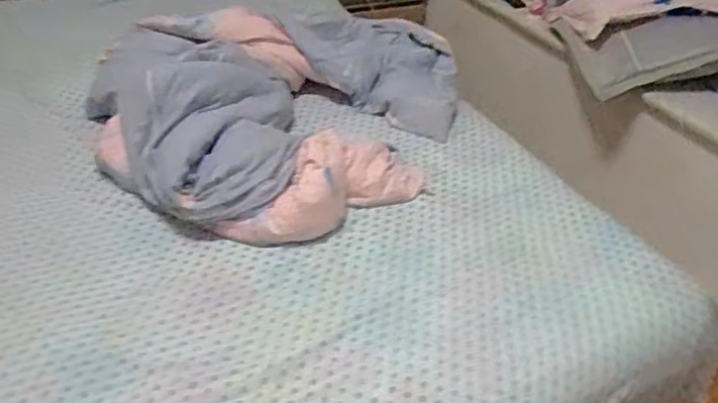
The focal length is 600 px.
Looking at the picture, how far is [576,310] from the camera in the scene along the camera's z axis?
1140mm

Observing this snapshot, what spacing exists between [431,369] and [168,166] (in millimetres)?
640

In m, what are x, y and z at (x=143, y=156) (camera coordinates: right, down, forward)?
(-0.453, -0.093, 1.231)

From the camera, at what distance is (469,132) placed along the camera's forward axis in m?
1.637

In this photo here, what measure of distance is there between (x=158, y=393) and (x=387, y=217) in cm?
59.7

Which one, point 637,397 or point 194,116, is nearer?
point 637,397

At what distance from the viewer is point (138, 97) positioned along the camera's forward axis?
1.301m

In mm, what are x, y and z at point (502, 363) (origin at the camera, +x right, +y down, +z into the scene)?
(242, 274, 1026)

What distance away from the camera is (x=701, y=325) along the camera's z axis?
3.833 ft

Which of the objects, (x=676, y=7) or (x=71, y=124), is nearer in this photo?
(x=71, y=124)

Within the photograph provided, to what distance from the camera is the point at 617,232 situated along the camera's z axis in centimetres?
132.8

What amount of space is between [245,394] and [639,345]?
0.697 m

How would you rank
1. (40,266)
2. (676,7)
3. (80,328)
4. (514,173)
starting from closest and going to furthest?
1. (80,328)
2. (40,266)
3. (514,173)
4. (676,7)

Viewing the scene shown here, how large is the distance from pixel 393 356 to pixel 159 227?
0.542 metres

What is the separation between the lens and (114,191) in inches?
50.09

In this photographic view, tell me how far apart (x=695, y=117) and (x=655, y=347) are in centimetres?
93.6

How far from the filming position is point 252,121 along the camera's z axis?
1319 mm

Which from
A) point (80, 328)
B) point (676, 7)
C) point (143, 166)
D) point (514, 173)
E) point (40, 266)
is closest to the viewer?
point (80, 328)

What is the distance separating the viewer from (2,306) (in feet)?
3.343

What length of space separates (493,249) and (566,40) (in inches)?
49.75

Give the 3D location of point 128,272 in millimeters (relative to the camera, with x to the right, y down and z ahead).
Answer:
(-431, 133, 1099)

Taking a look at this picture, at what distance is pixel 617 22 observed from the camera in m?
1.879

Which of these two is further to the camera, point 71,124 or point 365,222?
point 71,124
